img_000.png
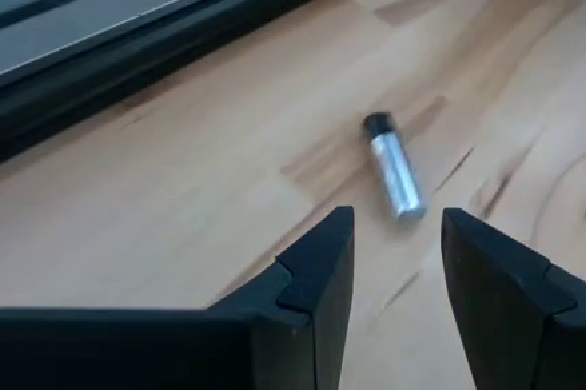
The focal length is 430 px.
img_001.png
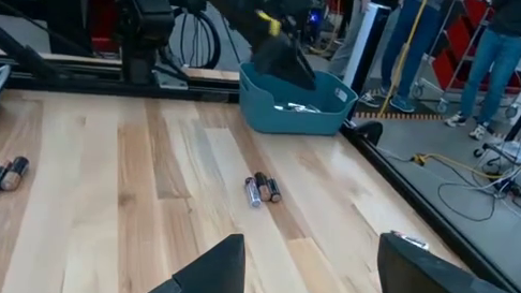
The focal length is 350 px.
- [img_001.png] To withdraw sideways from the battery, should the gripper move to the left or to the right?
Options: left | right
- right
